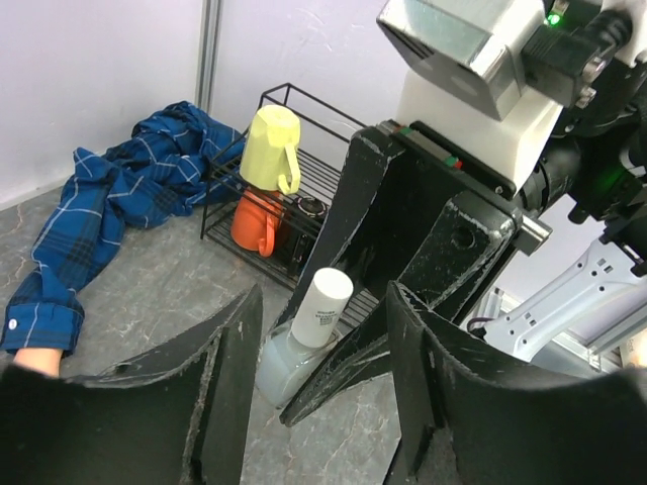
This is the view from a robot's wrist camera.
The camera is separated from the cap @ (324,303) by 147 millimetres.
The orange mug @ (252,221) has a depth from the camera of 656 millimetres.
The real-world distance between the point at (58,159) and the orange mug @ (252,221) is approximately 373 millimetres.
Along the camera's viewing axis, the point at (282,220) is 630 millimetres out.
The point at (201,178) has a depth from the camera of 743 millimetres.
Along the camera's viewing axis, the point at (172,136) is 737 millimetres out.
